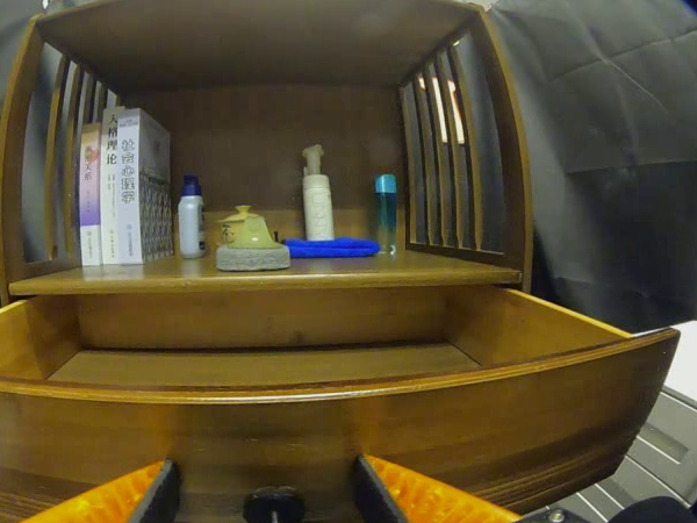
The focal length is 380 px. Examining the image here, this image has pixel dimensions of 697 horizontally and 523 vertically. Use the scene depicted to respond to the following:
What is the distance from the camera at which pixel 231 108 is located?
2.068ft

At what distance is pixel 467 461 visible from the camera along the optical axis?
156 mm

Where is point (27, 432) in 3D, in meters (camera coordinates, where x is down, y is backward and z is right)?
(0.088, -0.108, -0.141)

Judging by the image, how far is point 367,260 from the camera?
473 mm

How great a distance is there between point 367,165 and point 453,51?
12.06 inches

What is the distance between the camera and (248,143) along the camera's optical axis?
643 mm

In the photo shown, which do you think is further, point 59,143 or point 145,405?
point 59,143

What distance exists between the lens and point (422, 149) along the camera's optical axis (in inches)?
23.54

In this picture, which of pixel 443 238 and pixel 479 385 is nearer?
pixel 479 385

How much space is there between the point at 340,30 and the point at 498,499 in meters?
0.592

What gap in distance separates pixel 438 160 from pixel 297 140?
0.263m

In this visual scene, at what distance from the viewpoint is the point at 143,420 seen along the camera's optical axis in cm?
12.1

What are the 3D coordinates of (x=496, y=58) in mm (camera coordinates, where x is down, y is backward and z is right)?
(-266, -351, 186)

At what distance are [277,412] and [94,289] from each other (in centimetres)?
26.0

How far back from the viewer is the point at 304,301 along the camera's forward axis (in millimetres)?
461

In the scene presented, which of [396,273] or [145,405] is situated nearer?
[145,405]

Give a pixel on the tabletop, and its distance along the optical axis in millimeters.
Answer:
(266, 272), 357 millimeters

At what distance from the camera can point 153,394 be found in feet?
0.408
